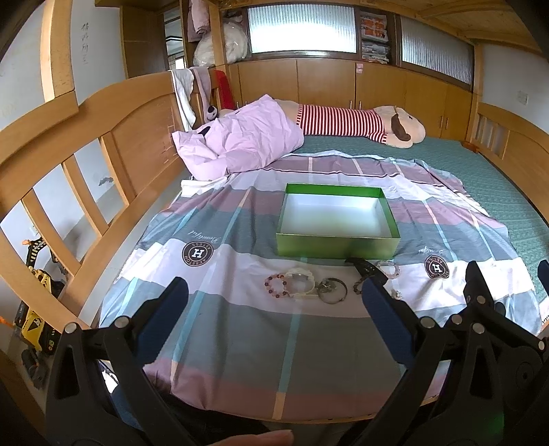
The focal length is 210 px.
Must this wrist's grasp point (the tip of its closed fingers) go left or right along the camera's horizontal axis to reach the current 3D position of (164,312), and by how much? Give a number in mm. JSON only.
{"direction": "left", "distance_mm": 50}

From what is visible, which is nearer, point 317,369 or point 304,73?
point 317,369

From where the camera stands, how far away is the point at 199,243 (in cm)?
54.1

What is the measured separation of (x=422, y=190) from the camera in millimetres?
632

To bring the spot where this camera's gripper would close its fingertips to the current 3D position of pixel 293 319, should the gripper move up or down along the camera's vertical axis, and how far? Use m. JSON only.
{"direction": "down", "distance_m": 0.156}

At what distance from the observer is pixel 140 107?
52.1 centimetres

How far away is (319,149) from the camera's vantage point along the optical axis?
0.99 meters

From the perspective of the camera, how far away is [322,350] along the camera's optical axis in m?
0.31

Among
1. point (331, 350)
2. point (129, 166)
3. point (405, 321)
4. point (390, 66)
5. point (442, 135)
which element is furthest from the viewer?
point (442, 135)

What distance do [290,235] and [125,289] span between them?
43.3 centimetres

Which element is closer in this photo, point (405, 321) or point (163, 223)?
point (405, 321)

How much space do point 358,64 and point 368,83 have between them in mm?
152

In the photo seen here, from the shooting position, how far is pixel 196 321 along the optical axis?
36.0cm

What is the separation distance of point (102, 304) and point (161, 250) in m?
0.24

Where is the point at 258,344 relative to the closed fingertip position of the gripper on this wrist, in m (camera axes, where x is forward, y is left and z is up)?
(0.199, 0.028, -0.190)

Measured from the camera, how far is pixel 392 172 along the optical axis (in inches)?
29.98

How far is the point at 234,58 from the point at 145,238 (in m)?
1.25

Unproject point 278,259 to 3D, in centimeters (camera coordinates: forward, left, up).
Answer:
(48.7, -0.9, -9.5)

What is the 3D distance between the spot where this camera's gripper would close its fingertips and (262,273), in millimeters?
337

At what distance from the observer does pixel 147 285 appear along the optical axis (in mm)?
426

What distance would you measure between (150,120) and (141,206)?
0.996ft

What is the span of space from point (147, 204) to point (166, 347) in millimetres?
489

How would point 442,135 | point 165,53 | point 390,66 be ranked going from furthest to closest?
point 165,53 → point 442,135 → point 390,66

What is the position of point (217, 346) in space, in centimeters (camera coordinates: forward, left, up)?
(32.4, 10.4, -23.3)

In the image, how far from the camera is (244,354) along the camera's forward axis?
315 millimetres

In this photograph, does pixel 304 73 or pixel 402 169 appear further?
pixel 304 73

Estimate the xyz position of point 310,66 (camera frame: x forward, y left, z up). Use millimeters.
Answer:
(1097, -235, 989)
